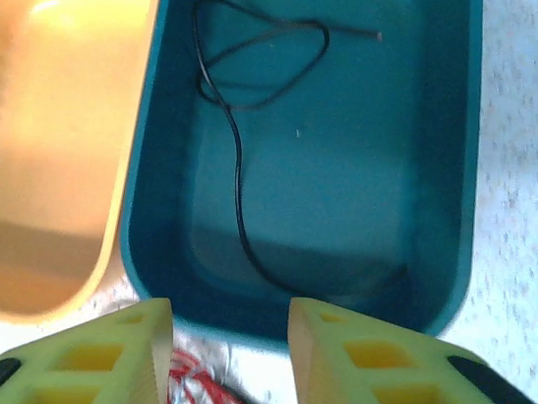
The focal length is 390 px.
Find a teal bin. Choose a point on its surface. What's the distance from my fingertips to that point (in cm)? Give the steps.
Where the fingertips would meet: at (230, 317), depth ≈ 9.3 cm
Teal bin: at (361, 171), depth ≈ 23.8 cm
Forward = object depth - fingertip depth = 23.8 - 9.3 = 14.5 cm
Right of the fingertips ≈ 8.3 cm
Down from the fingertips ≈ -3.6 cm
Total distance = √(forward² + right² + down²) = √(14.5² + 8.3² + (-3.6)²) = 17.1 cm
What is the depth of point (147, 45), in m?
0.215
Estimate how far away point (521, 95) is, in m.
0.230
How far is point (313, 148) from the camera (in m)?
0.248
